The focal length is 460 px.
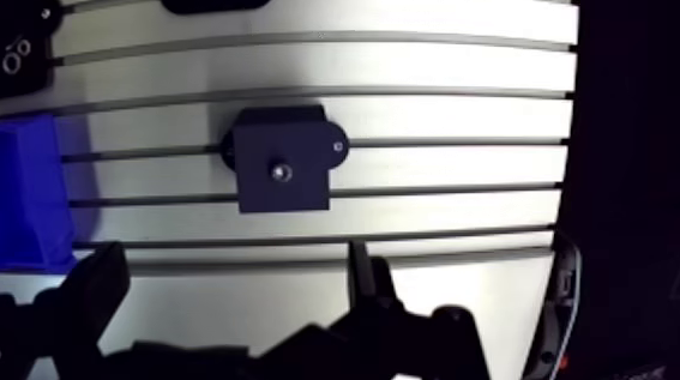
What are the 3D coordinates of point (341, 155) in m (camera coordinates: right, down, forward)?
(0.001, -0.031, 0.415)

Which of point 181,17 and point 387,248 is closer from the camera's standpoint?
point 181,17

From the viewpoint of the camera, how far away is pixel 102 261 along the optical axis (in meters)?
0.143

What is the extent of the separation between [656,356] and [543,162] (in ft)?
7.912

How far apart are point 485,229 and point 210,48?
0.338 meters

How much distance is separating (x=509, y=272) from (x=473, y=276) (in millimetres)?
44

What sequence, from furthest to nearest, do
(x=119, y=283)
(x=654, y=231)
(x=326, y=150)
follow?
(x=654, y=231) > (x=326, y=150) > (x=119, y=283)

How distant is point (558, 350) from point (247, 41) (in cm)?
51.4

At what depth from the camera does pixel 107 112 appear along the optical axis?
39.9 cm

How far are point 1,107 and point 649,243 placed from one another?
2239 mm

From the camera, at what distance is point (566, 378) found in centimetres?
194.2

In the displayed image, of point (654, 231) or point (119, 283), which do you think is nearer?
point (119, 283)

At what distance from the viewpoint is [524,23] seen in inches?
15.83

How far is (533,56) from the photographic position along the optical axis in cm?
41.5

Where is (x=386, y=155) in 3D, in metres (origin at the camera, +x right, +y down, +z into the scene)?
(0.045, -0.033, 0.441)

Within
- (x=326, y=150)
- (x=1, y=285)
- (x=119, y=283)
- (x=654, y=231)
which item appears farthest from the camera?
(x=654, y=231)

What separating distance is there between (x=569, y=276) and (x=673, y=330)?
7.404 feet

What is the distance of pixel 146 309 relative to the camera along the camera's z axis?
0.470 m

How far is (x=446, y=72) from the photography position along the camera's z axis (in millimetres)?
415

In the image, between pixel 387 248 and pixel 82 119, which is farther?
pixel 387 248

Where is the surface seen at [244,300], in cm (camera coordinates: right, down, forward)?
(-10.2, 11.8, 47.4)

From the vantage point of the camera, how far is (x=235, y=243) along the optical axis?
466mm

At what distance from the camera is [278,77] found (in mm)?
404
